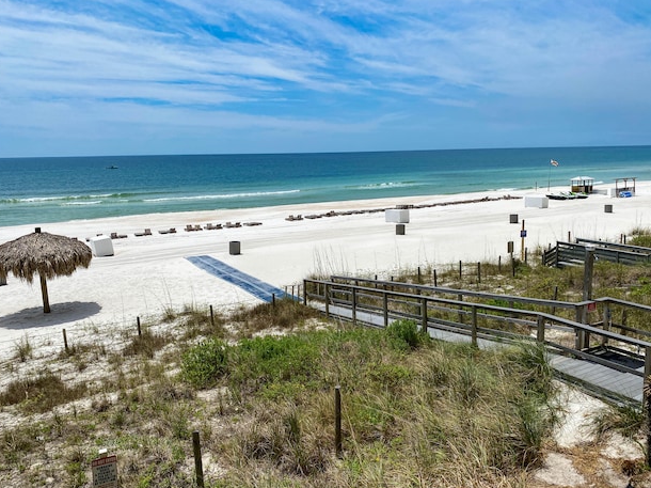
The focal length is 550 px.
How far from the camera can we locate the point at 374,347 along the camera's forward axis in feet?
29.5

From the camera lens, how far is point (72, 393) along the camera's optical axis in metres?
8.70

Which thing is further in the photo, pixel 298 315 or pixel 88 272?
pixel 88 272

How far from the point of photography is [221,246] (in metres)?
27.8

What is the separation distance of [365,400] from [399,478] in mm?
1954

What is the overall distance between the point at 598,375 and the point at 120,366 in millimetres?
8093

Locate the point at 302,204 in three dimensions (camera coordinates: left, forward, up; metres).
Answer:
(2.43, 58.15, 4.18)

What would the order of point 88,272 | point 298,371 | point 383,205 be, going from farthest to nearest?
point 383,205
point 88,272
point 298,371

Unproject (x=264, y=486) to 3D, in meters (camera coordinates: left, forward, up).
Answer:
(0.58, 5.17, -2.28)

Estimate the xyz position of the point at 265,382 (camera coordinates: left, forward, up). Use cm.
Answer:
(92, 838, -212)

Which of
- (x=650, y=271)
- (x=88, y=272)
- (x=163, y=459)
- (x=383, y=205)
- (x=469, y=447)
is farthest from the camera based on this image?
(x=383, y=205)

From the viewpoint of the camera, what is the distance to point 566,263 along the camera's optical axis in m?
18.0

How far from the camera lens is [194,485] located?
5.59 meters

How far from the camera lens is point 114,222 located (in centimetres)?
4259

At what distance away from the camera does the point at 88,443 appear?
6.82 metres

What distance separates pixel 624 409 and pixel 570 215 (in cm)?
3369

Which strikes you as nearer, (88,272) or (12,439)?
(12,439)

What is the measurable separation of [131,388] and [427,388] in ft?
15.7

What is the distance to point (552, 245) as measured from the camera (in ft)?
80.2

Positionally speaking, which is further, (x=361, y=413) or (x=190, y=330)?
(x=190, y=330)

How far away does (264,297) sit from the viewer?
1697cm

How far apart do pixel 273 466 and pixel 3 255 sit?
12401 mm

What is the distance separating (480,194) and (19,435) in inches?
2475
